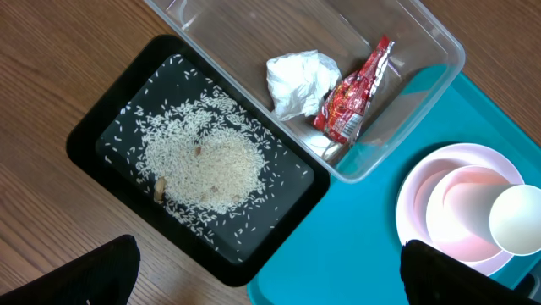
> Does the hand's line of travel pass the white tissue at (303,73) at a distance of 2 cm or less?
No.
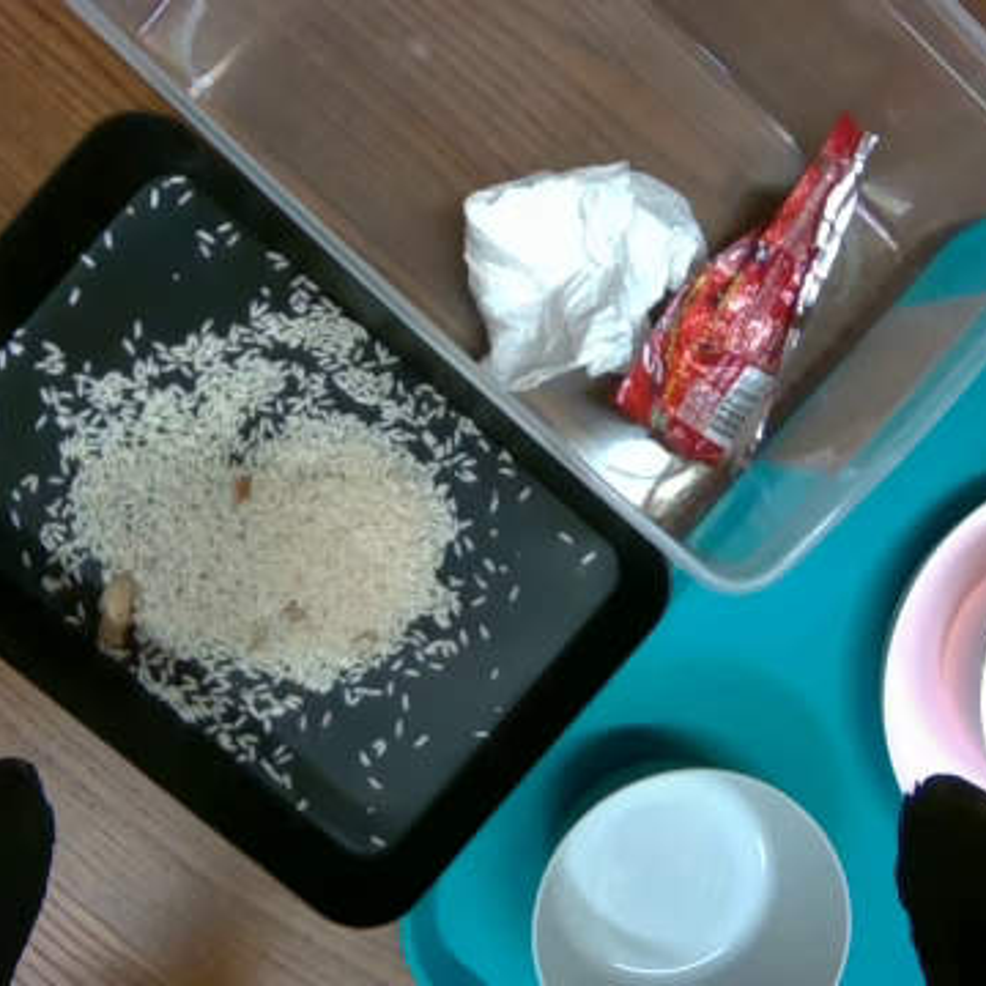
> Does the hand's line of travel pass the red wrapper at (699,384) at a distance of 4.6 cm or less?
No.
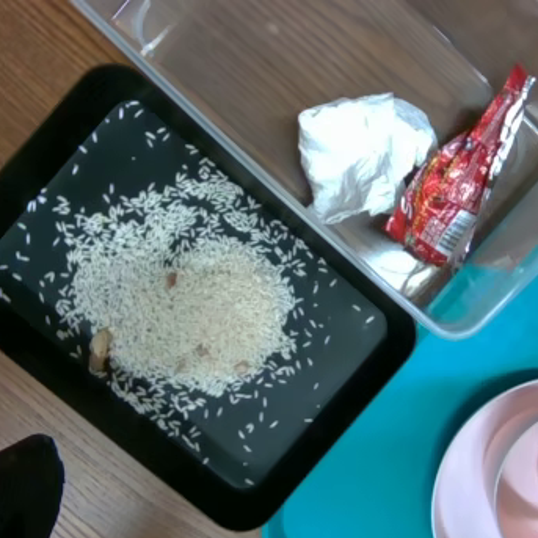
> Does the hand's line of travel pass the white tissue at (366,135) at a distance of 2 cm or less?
No.
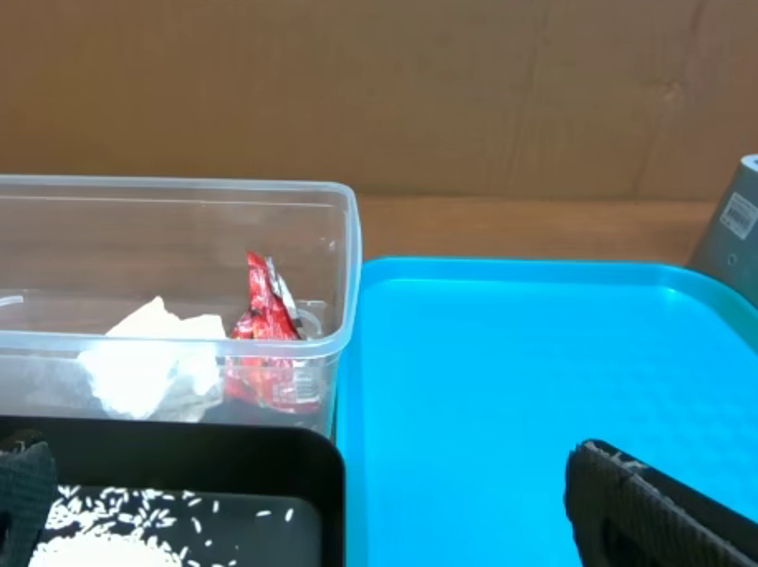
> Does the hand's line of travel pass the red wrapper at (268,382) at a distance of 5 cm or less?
No.
